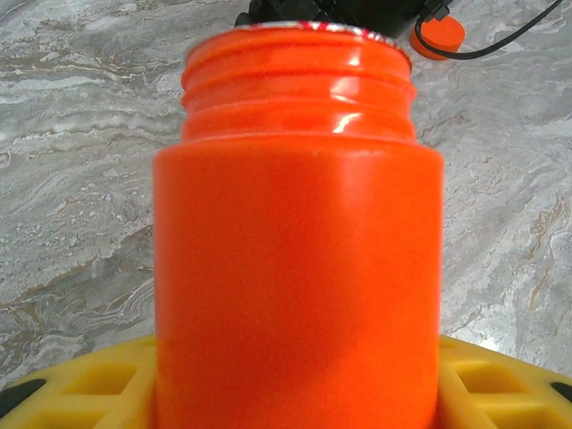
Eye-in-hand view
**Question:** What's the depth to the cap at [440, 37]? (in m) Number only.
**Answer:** 0.35

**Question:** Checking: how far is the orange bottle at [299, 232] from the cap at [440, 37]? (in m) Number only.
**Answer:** 0.38

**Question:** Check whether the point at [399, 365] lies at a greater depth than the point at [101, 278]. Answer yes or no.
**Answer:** No

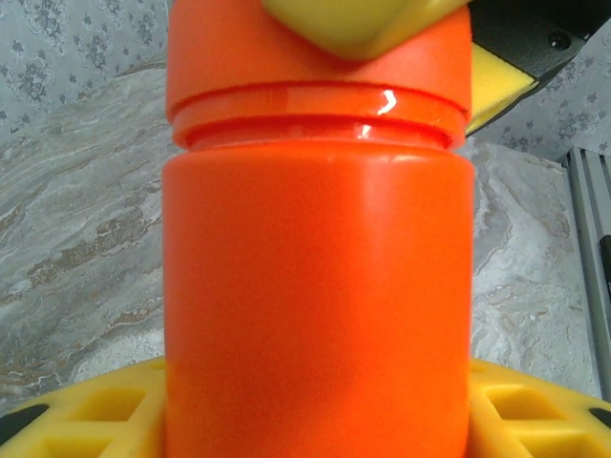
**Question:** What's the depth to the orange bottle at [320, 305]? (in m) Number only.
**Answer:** 0.05

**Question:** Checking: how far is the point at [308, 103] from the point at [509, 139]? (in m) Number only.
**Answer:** 0.70

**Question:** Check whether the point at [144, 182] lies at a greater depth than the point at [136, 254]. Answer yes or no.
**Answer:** Yes

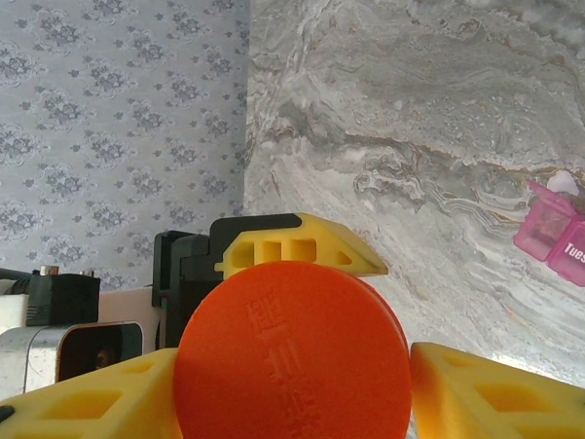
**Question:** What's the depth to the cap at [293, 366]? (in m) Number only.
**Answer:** 0.08

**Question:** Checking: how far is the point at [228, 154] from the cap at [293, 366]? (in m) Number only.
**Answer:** 0.71

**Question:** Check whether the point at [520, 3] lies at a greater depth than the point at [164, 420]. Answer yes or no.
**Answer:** Yes

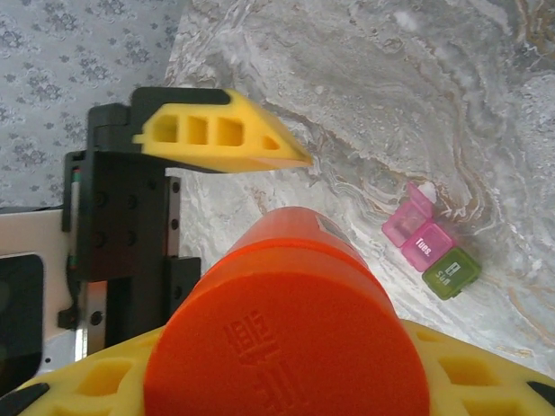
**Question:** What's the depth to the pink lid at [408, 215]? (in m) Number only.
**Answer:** 0.33

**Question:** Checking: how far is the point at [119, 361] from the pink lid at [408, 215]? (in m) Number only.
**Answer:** 0.30

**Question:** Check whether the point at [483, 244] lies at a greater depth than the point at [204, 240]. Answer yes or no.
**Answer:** No

